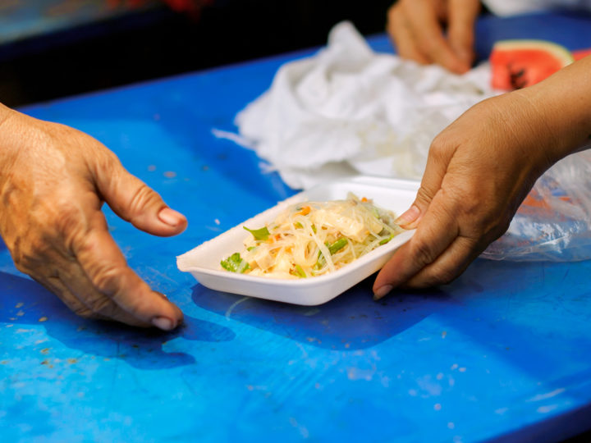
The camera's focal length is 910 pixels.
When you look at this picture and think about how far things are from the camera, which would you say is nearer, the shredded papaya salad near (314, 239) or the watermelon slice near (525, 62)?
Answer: The shredded papaya salad is closer.
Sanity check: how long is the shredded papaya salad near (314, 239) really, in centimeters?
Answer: It measures roughly 14.2 cm.
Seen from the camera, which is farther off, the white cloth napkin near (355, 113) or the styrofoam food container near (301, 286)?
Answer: The white cloth napkin is deeper.
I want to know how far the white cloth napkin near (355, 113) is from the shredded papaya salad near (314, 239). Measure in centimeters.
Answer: Just about 28.6 cm.
